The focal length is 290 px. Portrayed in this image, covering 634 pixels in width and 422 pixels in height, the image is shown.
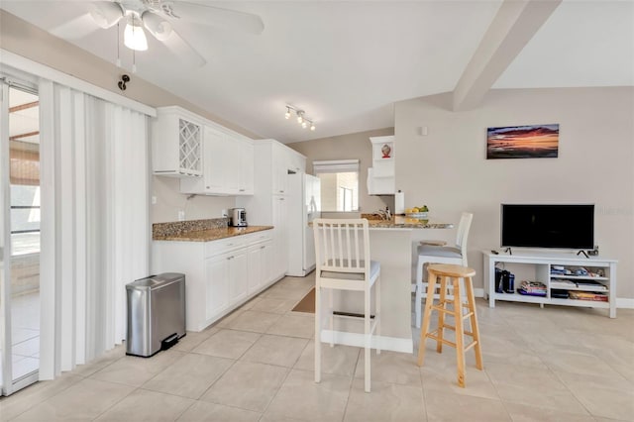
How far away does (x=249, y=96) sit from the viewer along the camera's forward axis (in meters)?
3.58

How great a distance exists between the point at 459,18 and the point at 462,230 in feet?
6.49

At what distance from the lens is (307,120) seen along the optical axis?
4617 mm

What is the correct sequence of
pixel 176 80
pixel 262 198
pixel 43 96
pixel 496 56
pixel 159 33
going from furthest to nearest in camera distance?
1. pixel 262 198
2. pixel 176 80
3. pixel 496 56
4. pixel 43 96
5. pixel 159 33

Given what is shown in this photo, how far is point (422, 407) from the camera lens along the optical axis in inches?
70.4

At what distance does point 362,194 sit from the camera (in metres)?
5.67

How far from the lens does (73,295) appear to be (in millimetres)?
2205

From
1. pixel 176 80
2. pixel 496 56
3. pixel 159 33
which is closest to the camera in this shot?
pixel 159 33

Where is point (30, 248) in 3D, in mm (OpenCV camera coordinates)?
(-2113, 274, 2113)

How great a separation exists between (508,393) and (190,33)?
3495 millimetres

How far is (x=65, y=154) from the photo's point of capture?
7.02ft

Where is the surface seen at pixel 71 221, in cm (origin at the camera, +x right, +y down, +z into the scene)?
(-186, 8, 218)

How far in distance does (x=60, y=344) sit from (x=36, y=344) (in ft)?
1.61

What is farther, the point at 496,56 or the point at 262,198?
the point at 262,198

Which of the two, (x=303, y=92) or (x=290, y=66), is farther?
(x=303, y=92)

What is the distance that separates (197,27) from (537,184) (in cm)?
423

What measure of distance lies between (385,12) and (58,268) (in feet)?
10.2

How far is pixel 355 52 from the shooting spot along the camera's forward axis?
8.88 ft

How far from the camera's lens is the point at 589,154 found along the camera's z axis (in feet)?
12.0

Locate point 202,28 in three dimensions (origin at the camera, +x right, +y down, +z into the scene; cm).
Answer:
(-88, -141, 221)

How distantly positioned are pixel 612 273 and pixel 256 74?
4.54 meters

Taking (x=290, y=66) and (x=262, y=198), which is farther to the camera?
(x=262, y=198)

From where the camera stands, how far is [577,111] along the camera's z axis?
12.0ft
